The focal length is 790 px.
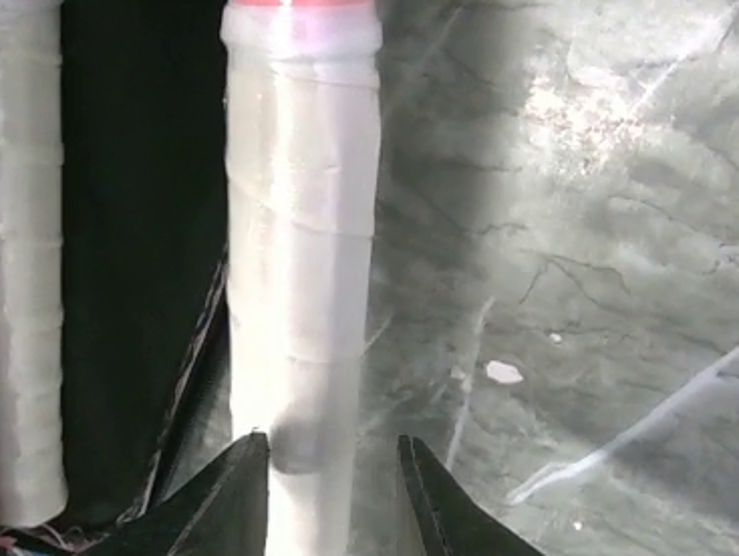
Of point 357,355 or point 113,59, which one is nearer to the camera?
point 357,355

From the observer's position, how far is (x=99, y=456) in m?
0.225

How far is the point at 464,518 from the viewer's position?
9.9cm

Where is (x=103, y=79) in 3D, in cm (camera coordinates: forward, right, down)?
(17.6, -5.8, -4.3)

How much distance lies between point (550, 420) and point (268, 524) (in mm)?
62

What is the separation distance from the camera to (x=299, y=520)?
0.154m

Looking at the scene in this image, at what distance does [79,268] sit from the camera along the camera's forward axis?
19.8 cm

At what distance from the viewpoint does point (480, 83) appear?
0.149 meters

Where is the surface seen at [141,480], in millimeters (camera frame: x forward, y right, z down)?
(234, -69, 61)

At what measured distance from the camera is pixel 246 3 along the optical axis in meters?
0.121

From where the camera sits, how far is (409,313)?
0.576ft

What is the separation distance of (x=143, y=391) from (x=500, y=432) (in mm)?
101

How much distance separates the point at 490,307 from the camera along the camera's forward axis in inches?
6.43

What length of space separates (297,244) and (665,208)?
0.207 feet

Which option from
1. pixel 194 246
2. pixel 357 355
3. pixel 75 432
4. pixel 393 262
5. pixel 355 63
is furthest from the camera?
pixel 75 432

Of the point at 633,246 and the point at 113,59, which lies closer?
the point at 633,246

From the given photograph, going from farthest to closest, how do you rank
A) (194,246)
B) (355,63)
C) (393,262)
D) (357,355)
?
(194,246), (393,262), (357,355), (355,63)

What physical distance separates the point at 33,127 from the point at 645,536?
0.508 ft

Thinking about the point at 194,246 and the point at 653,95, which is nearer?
the point at 653,95

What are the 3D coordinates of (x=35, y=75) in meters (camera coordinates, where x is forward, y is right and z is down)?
(0.166, -0.069, -0.042)

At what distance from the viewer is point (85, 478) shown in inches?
8.97

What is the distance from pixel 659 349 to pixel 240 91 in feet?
0.285

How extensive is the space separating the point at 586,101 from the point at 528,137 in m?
0.013
